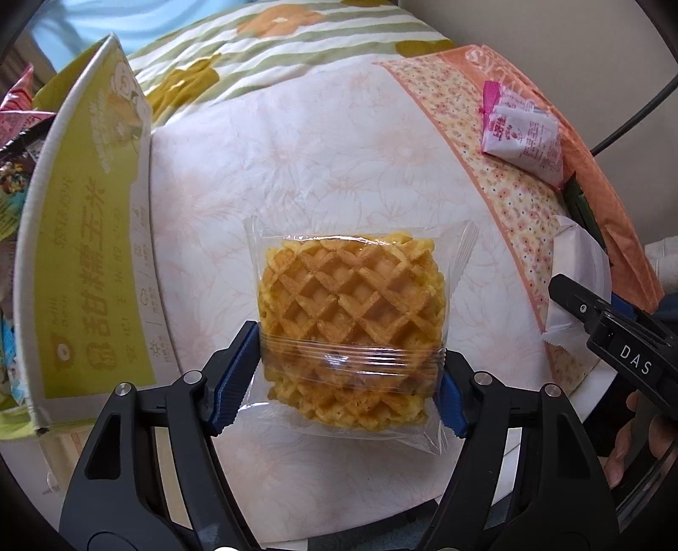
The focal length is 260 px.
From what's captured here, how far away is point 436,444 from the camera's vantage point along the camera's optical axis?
133 mm

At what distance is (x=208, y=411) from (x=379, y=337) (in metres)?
0.06

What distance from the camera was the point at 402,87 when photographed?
0.773ft

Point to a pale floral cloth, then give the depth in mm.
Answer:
(322, 140), 206 mm

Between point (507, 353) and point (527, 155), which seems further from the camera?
point (527, 155)

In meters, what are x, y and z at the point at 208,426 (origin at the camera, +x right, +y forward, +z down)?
(-0.038, 0.058, 0.048)

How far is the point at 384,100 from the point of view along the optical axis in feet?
0.74

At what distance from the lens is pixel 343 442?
137 mm

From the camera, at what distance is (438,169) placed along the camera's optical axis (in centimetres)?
19.9

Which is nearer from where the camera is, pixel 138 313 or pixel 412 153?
pixel 138 313

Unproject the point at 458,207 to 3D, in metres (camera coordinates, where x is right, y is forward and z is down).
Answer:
(0.094, 0.188, -0.042)

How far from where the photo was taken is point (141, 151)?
0.574 feet

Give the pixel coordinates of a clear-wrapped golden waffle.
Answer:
(351, 322)

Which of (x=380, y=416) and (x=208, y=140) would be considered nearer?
(x=380, y=416)

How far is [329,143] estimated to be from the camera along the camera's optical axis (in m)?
0.20

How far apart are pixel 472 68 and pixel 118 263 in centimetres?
44.5

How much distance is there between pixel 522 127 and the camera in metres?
0.18

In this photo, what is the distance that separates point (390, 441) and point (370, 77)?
0.34 meters

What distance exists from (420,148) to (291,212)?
0.408 ft

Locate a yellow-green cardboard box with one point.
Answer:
(85, 254)
